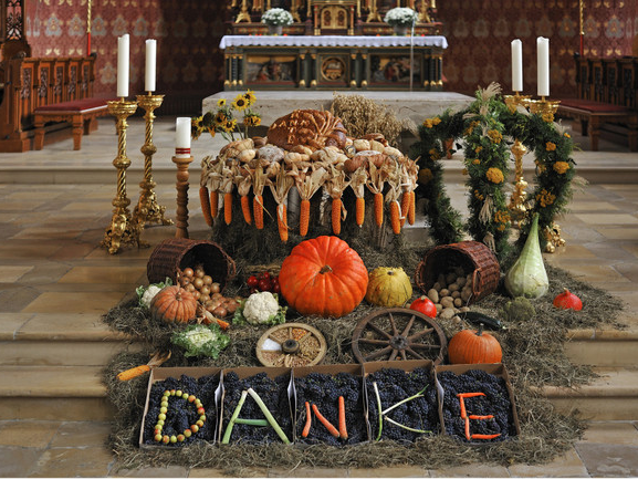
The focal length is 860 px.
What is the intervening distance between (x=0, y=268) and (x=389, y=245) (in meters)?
2.48

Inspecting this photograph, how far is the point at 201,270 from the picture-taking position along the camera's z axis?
478cm

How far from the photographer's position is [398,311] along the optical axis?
13.8 ft

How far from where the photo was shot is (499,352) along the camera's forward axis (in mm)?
3943

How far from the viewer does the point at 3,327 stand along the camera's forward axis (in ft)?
14.0

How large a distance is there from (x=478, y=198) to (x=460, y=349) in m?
1.49

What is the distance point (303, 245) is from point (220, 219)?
1023 millimetres

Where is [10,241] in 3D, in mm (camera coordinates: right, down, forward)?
(-2253, 16, 6297)

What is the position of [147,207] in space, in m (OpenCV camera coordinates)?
(-1.29, -0.24, 6.48)

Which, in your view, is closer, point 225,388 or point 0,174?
point 225,388

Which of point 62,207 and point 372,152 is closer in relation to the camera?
point 372,152

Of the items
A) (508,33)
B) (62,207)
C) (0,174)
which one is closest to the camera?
(62,207)

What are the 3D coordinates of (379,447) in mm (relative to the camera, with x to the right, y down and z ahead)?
(244, 833, 3457)

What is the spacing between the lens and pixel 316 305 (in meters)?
4.32

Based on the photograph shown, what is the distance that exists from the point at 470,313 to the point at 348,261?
0.67 m

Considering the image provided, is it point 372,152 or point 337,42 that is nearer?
point 372,152

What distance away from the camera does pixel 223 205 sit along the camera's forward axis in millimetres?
5148

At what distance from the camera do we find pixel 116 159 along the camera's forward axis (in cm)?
599

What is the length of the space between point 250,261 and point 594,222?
322cm

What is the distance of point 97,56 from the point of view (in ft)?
50.8

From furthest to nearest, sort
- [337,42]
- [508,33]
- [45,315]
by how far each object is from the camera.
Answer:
[508,33]
[337,42]
[45,315]

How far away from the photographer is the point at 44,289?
5012mm

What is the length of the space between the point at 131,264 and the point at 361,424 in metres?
2.52
